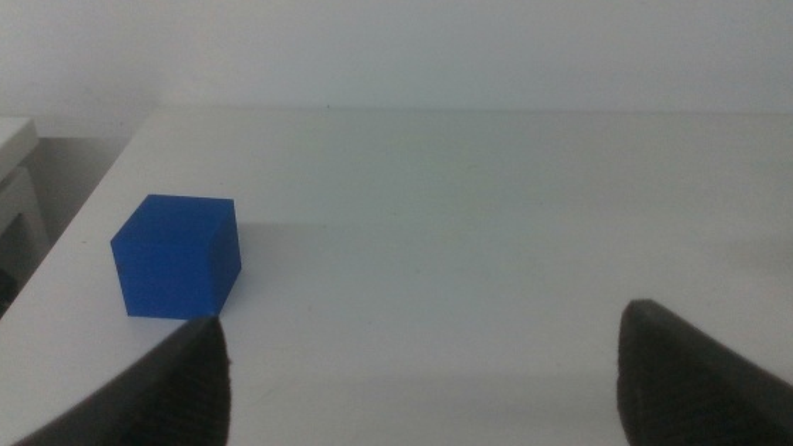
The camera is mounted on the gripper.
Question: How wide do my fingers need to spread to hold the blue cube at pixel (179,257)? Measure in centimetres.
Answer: 7.1 cm

